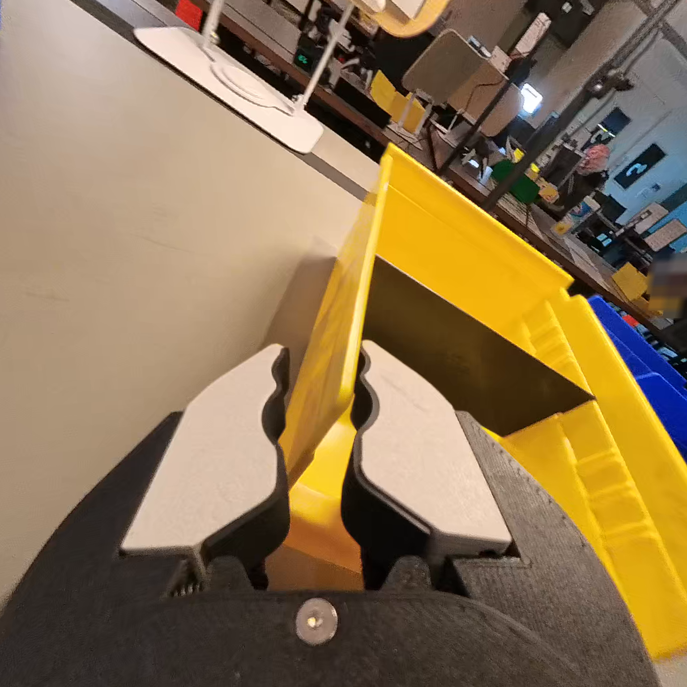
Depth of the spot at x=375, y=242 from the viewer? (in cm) 17.0 centimeters
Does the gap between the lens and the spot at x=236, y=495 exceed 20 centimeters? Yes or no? no
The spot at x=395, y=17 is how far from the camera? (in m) 0.476 meters
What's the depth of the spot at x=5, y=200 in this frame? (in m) 0.197 meters
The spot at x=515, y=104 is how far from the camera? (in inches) 76.2 inches
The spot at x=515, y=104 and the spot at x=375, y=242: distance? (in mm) 2242 millimeters
